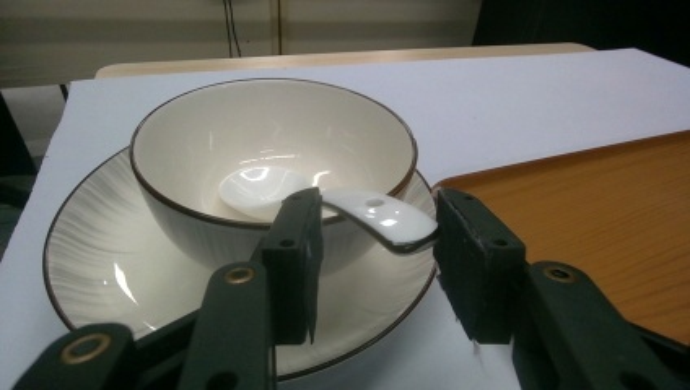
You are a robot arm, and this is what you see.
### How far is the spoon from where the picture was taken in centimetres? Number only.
8.8

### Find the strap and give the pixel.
Not in the image.

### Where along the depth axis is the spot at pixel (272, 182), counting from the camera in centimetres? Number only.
18.7

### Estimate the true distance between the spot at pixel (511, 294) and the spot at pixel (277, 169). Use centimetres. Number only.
14.2

